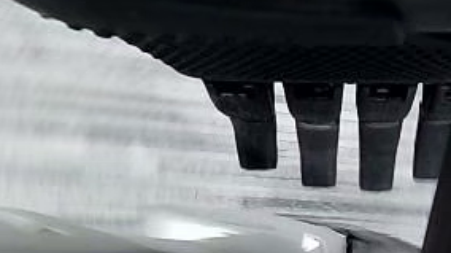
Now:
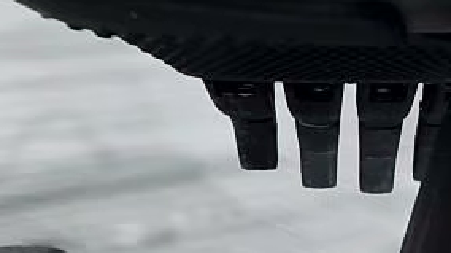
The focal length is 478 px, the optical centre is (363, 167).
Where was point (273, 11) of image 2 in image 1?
on the gripper
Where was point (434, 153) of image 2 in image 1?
on the gripper
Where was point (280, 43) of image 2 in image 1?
on the gripper
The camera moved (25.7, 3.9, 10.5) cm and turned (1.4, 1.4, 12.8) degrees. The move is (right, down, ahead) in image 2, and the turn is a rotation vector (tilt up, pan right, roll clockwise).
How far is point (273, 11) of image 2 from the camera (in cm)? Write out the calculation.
Same point in image 1: it moves with the camera, so can't triangulate
Estimated depth ≈ 6.0 cm
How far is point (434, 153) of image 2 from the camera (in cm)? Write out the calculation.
Same point in image 1: it moves with the camera, so can't triangulate
Estimated depth ≈ 6.2 cm
